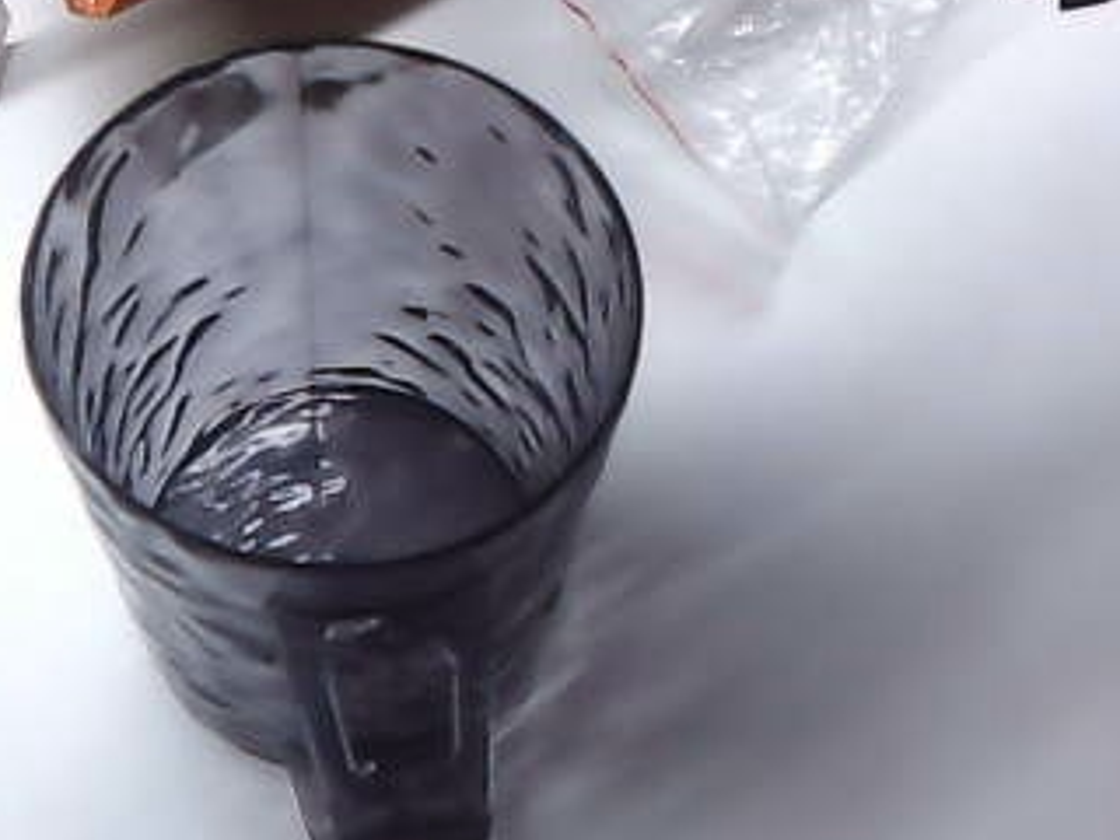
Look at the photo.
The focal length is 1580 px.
Question: Grasp planning: width of the cup at (330, 372)?
Answer: About 7.0 cm.

Question: How far does the cup at (330, 372) lie from the point of view of this shot?
Answer: About 28.0 cm.

